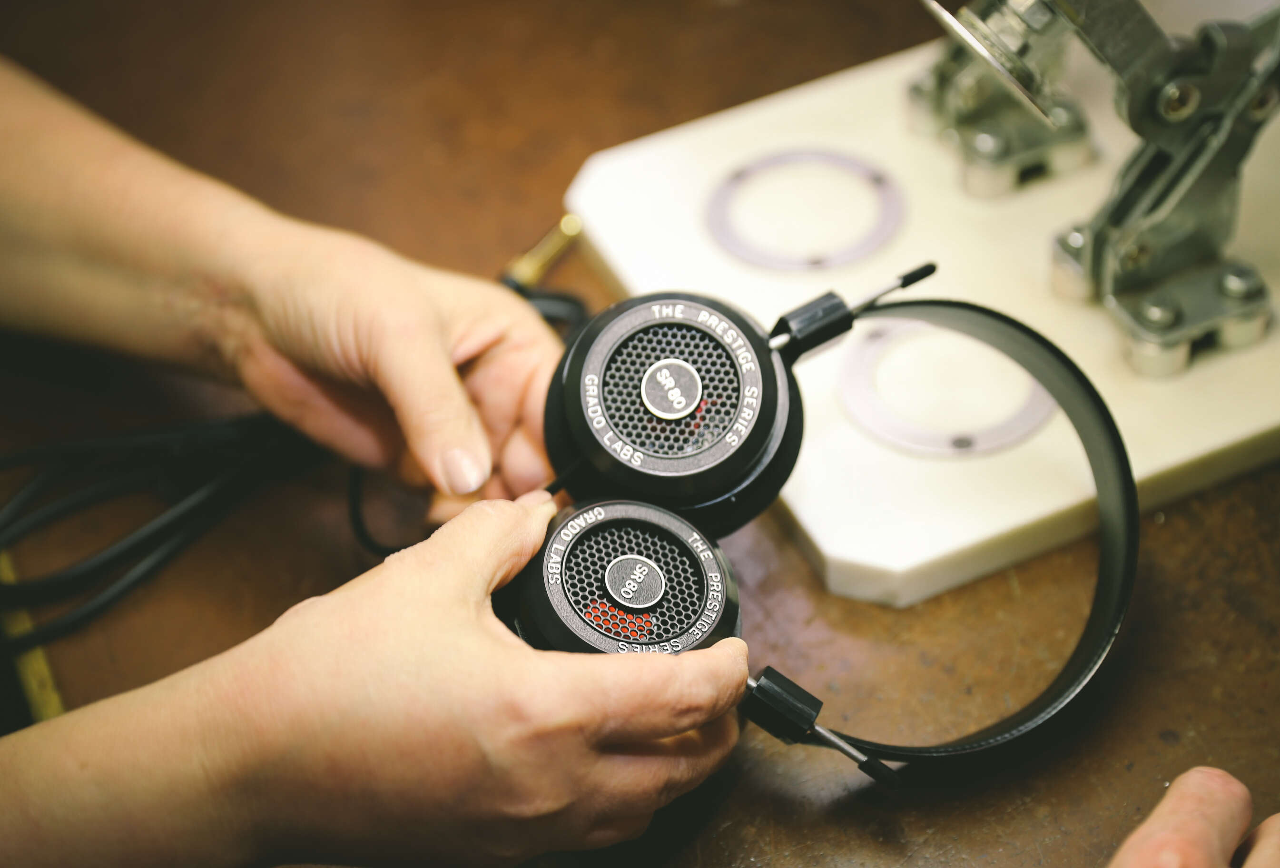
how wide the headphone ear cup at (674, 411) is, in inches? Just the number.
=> 2.6
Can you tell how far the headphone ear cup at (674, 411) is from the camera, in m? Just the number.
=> 0.335
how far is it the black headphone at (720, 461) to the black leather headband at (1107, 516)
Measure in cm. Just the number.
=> 11.1
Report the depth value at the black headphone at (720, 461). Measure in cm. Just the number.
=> 32.9
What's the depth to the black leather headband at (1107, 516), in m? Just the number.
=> 0.349
